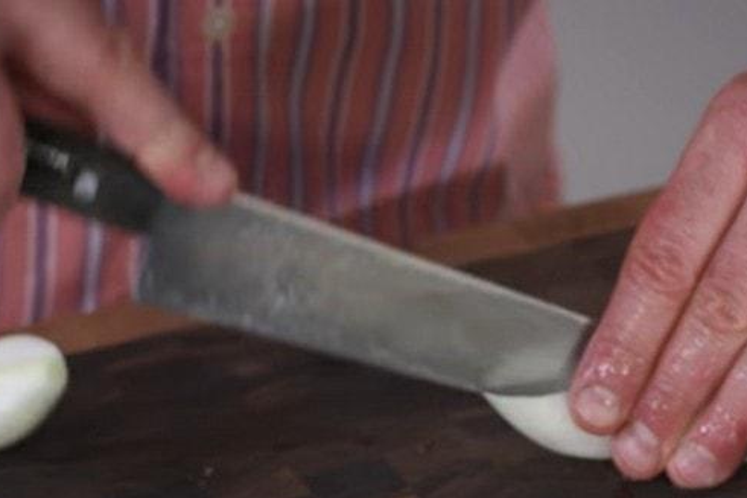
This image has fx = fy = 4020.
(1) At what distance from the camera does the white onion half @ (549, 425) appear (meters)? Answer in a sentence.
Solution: From the viewpoint of this photo, the white onion half @ (549, 425) is 1.21 m away.
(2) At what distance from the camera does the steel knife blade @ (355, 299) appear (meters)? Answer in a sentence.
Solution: From the viewpoint of this photo, the steel knife blade @ (355, 299) is 1.18 m away.
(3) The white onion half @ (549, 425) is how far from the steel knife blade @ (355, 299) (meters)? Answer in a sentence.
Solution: A straight line from the steel knife blade @ (355, 299) to the white onion half @ (549, 425) would be 0.08 m long.
